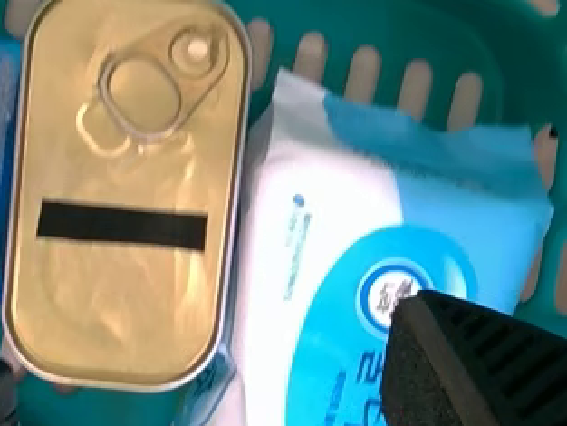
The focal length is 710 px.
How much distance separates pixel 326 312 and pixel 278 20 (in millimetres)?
98

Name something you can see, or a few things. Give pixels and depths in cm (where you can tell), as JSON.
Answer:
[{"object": "packet", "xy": [370, 388]}, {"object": "tin", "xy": [116, 307], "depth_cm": 17.7}]

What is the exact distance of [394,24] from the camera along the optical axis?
0.24 meters

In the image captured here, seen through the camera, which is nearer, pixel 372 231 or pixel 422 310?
pixel 422 310

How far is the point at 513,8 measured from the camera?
0.726 ft

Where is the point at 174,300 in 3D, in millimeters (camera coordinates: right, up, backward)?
(-28, -23, -181)

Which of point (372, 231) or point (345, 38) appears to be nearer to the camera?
point (372, 231)

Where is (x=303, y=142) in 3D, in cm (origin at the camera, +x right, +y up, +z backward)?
(0.5, 1.9, -19.2)

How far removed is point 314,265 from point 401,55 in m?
0.09

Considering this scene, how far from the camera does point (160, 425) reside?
9.14 inches

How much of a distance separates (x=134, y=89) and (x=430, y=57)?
0.357ft

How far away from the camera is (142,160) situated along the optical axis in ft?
0.58

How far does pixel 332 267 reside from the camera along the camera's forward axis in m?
0.19

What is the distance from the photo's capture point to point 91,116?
0.17m

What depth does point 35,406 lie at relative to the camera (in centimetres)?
22.3

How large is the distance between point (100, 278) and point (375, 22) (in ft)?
0.41

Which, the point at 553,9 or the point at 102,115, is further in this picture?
the point at 553,9

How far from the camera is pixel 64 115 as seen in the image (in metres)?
0.17
